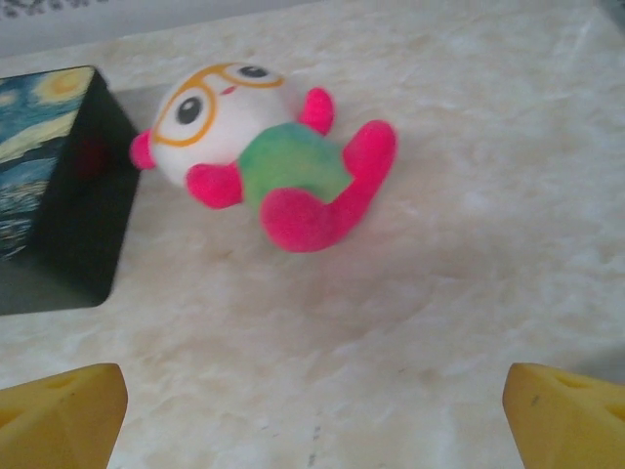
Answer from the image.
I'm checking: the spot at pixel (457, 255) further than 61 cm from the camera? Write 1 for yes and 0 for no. 0
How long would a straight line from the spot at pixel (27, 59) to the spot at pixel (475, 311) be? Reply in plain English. 60.2 cm
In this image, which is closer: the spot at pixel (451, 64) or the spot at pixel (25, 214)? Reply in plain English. Should be the spot at pixel (25, 214).
